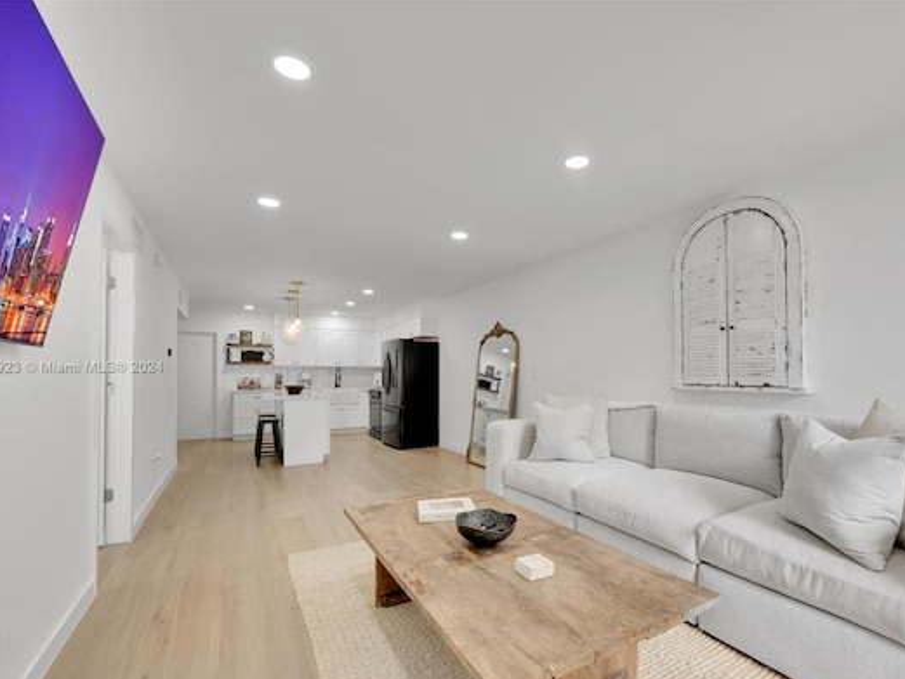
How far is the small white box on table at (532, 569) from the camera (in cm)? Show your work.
Endpoints: (515, 567), (554, 567)
Real size ≈ 13.4 cm
Size in the image = 554 - 515 = 39 px
Focal length ≈ 430 px
Depth = focal length × real size / size in the image = 430 × 13.4 / 39 = 147.7 cm
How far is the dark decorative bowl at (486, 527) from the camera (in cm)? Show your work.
Endpoints: (455, 522), (516, 522)
Real size ≈ 24.5 cm
Size in the image = 516 - 455 = 61 px
Depth = focal length × real size / size in the image = 430 × 24.5 / 61 = 172.7 cm
